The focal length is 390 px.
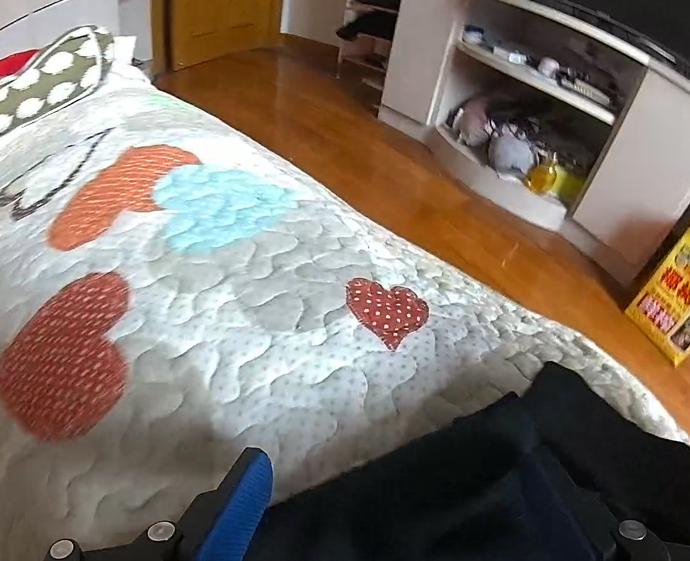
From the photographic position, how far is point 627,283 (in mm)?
1052

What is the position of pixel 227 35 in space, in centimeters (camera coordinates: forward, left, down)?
(233.6, 87.9, -179.0)

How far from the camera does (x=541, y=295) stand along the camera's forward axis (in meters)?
1.006

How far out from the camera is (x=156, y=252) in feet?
0.663

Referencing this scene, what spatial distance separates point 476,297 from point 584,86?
1141 mm

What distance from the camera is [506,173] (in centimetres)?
123.1

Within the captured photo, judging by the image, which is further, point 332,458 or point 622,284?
point 622,284

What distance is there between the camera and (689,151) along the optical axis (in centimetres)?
70.9

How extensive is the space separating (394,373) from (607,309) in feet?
3.695

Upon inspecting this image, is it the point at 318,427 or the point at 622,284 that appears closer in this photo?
the point at 318,427

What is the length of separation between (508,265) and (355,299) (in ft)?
3.254

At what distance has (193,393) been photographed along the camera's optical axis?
0.149m

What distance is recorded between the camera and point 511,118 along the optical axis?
1324 millimetres

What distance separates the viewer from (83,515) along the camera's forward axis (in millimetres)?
101

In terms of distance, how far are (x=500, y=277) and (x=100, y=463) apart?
3.501 ft

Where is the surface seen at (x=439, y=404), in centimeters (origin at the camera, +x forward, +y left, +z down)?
(16.5, -4.2, 5.5)

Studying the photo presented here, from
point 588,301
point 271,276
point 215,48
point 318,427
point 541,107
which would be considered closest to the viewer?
point 318,427

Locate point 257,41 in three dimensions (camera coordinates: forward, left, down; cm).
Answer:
(253.8, 70.1, -183.6)

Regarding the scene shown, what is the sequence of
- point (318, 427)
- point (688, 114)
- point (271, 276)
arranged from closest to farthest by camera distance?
point (318, 427) → point (271, 276) → point (688, 114)

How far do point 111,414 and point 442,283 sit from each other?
0.609 feet

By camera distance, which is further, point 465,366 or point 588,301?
point 588,301

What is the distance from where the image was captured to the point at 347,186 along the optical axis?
50.32 inches

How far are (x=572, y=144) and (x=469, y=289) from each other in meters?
1.370
